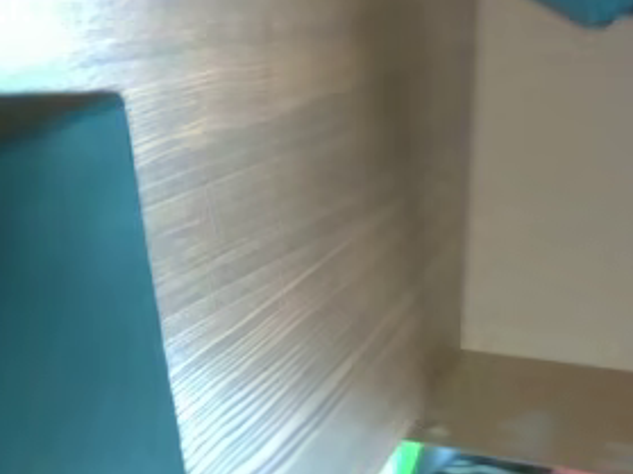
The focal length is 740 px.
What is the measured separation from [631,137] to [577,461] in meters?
0.339

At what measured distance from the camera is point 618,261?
82.0 cm

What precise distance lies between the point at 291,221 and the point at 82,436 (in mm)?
288

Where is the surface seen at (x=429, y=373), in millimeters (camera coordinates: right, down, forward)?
(118, 147, 807)

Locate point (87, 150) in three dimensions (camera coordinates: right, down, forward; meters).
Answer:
(-0.064, -0.024, 0.200)

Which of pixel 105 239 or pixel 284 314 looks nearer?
pixel 105 239

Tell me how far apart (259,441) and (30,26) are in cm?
30.8

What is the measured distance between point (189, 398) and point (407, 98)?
1.130 feet

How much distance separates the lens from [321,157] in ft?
1.673

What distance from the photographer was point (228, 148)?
40.7 cm

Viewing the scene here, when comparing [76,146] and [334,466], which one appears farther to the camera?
[334,466]

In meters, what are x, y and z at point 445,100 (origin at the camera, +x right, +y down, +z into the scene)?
(0.119, -0.128, 0.732)

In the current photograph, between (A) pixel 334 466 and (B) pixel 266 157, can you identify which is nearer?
(B) pixel 266 157

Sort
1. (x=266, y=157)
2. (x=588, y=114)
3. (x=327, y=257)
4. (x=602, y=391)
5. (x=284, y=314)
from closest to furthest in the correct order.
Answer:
(x=266, y=157) → (x=284, y=314) → (x=327, y=257) → (x=588, y=114) → (x=602, y=391)

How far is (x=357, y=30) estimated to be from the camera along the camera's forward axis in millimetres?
535

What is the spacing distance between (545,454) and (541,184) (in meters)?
0.292

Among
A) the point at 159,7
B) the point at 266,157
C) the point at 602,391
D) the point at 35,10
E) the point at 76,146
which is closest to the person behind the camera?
the point at 76,146

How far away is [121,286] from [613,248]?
70.3 centimetres

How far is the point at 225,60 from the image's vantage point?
0.396m

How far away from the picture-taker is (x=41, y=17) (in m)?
0.280

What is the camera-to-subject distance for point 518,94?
0.813 m

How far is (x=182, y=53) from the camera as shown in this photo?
1.184ft

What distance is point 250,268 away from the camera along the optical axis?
1.455ft
